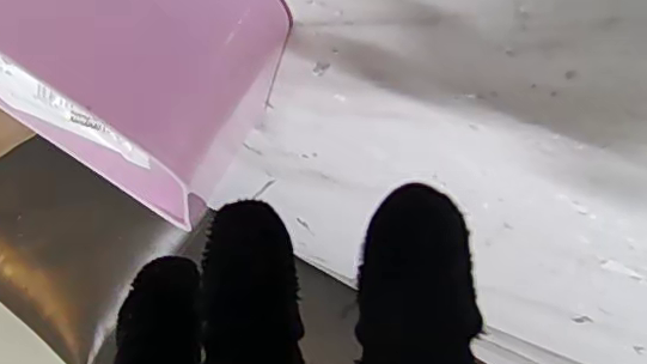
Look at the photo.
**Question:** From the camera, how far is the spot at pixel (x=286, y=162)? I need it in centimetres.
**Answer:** 32.3 centimetres

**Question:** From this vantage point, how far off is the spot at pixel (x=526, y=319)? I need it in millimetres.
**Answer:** 321 millimetres

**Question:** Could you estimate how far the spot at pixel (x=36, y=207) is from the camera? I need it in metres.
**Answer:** 0.609 metres

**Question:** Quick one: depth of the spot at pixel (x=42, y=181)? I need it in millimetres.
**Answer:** 624 millimetres

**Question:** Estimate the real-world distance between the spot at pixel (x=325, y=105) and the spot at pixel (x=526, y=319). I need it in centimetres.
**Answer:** 15.8 centimetres

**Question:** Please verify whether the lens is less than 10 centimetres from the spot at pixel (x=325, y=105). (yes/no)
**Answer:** no

